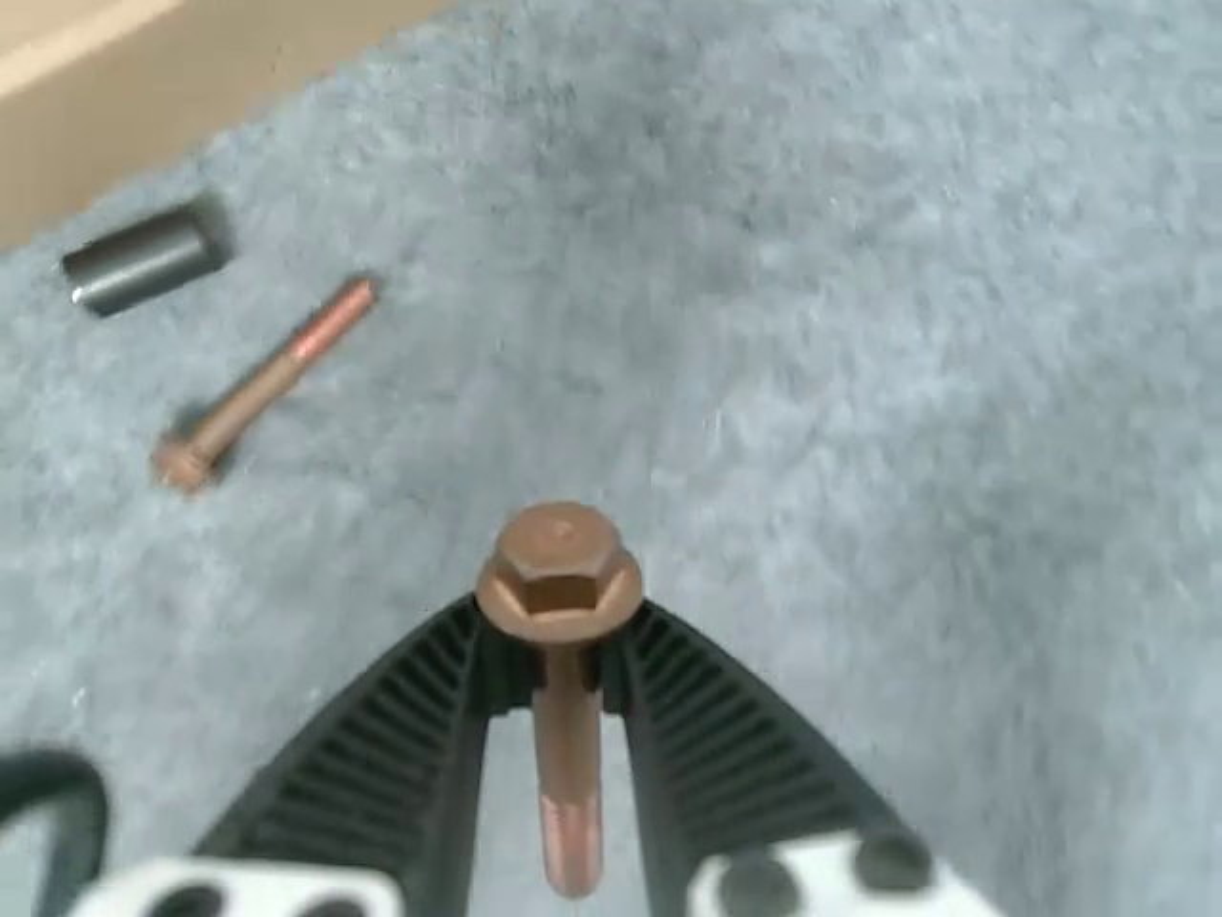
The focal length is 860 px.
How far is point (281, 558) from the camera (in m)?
0.24
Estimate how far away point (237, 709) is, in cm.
24.4
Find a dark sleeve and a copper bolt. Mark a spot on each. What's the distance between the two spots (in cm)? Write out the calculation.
Dark sleeve: pixel (144, 258), depth ≈ 21.8 cm
Copper bolt: pixel (558, 660), depth ≈ 11.4 cm
Difference in the image plane ≈ 13.4 cm
Depth difference = 21.8 - 11.4 = 10.4 cm
Distance = √(difference in the image plane² + depth difference²) = √(13.4² + 10.4²) = 17.0 cm
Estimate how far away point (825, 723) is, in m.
0.28
